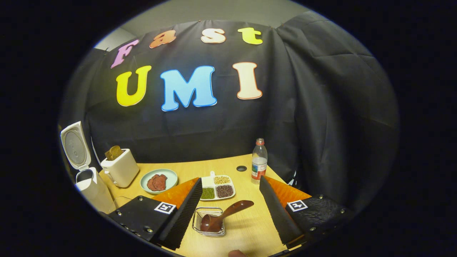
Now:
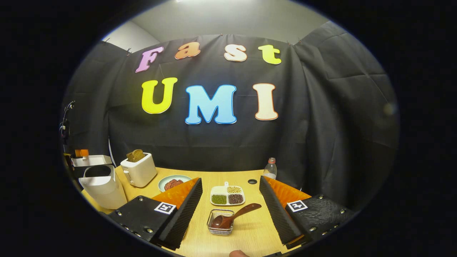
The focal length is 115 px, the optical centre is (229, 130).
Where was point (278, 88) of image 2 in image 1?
[260, 67]
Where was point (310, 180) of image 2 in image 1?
[304, 163]
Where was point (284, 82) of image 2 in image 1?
[267, 61]
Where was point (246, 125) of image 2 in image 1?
[228, 106]
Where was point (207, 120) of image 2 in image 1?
[185, 105]
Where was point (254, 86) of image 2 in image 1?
[234, 65]
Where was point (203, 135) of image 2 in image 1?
[182, 121]
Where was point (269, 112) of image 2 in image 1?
[252, 90]
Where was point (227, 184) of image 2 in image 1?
[214, 174]
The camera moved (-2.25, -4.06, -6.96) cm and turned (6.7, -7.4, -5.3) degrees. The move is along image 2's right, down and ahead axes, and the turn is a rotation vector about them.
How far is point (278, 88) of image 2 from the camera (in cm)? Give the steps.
In image 1: (260, 67)
Lens distortion: too large to triangulate
Estimated depth ≈ 76.6 cm
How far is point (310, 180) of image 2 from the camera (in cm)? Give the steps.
In image 1: (304, 163)
Lens distortion: too large to triangulate
Estimated depth ≈ 57.1 cm
